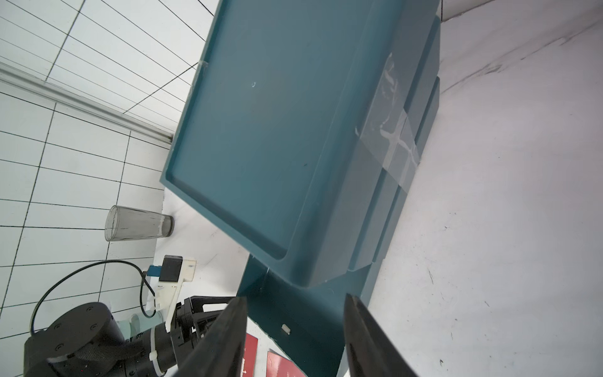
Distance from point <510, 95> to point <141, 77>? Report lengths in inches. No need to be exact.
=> 26 in
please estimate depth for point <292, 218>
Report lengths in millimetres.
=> 122 mm
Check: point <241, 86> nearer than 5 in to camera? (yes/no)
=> no
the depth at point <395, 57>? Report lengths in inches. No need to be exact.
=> 5 in
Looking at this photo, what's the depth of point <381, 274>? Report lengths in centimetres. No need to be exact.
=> 29 cm
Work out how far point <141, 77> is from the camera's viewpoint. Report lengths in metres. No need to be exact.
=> 0.49 m
